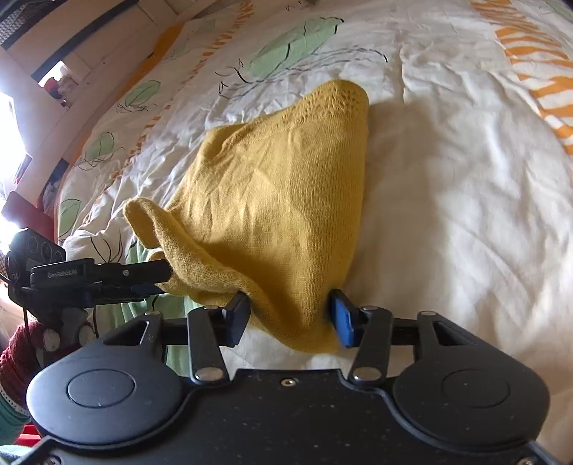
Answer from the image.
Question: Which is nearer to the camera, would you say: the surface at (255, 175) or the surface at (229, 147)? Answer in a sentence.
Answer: Measured from the camera, the closer of the surface at (255, 175) and the surface at (229, 147) is the surface at (255, 175).

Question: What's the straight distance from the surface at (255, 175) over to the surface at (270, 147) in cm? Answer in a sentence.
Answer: The distance from the surface at (255, 175) to the surface at (270, 147) is 2.8 cm.

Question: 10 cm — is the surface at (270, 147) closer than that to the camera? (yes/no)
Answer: no

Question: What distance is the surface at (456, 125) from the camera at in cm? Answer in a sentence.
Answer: The distance from the camera to the surface at (456, 125) comes out to 18.4 cm.

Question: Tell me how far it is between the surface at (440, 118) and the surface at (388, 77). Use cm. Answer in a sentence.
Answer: The direct distance between the surface at (440, 118) and the surface at (388, 77) works out to 10.7 cm.

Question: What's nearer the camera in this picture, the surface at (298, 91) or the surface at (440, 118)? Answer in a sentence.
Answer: When the surface at (298, 91) and the surface at (440, 118) are compared by distance to the camera, the closer is the surface at (440, 118).

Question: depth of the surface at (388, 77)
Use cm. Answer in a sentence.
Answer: In this image, the depth of the surface at (388, 77) is roughly 25.9 cm.

